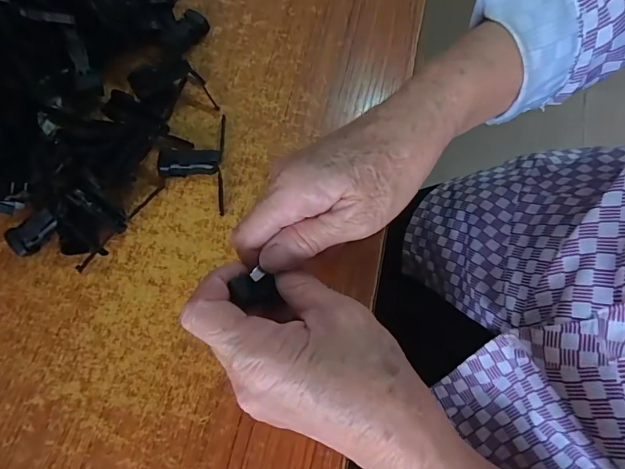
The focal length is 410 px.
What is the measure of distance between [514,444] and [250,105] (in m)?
0.35

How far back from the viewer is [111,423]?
0.26 metres

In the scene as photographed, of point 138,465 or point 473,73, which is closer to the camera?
point 473,73

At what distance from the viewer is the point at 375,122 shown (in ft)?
0.69

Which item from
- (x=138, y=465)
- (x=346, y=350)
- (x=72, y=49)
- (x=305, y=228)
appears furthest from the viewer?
(x=72, y=49)

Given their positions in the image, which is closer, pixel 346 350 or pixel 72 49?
pixel 346 350

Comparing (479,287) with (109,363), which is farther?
(479,287)

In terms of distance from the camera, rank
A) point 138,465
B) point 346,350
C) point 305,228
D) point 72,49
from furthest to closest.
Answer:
1. point 72,49
2. point 138,465
3. point 305,228
4. point 346,350

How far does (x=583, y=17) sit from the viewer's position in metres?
0.23

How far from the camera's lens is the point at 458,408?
346 mm

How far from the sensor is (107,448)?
252mm

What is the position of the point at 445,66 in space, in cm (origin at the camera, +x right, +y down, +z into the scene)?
(7.0, -8.8, 21.3)

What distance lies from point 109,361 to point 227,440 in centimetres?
9.4

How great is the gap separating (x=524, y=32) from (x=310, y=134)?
0.16 m

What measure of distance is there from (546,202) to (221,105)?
28.2cm

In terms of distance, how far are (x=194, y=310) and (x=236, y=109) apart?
0.678 ft

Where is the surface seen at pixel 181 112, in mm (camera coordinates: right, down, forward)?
(-108, -101, 338)

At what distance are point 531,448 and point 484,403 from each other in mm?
43

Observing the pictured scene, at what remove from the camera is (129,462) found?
24.9 cm

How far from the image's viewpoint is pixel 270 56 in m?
0.36

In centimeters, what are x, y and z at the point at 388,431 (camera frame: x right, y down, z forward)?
(3.2, 8.3, 17.3)

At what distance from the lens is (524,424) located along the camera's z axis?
0.32 meters

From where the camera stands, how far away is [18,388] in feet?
0.87
